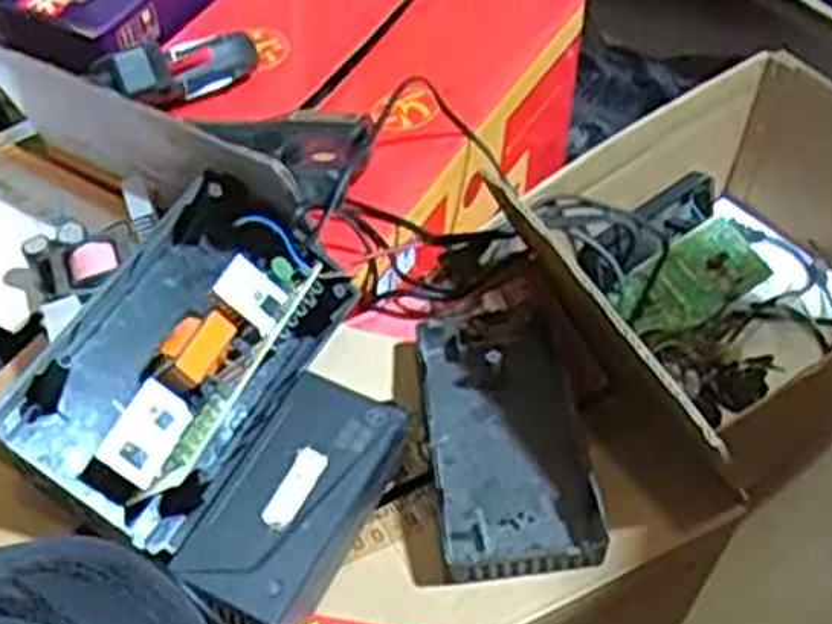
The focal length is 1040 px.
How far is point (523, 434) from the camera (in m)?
0.611
